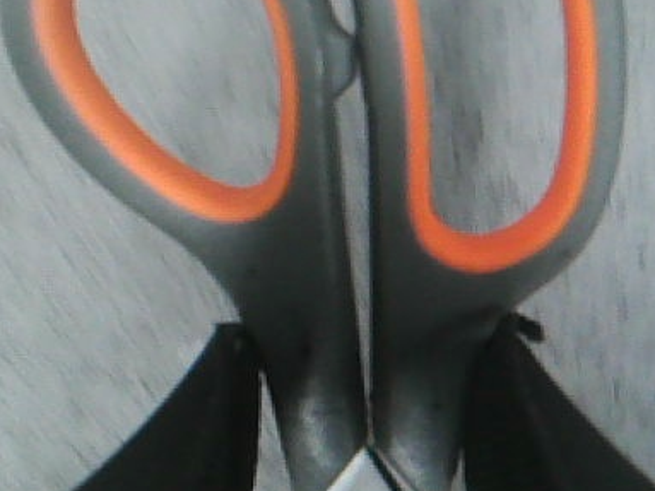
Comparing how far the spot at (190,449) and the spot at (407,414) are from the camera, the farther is the spot at (407,414).
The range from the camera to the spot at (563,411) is 9.3 cm.
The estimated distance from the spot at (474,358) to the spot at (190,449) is 4.1 cm.
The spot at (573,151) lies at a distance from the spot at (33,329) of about 20.2 cm.
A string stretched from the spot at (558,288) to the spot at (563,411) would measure 12.8 cm.
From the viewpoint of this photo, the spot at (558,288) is 21.6 cm away.
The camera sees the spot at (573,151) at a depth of 10.9 cm.
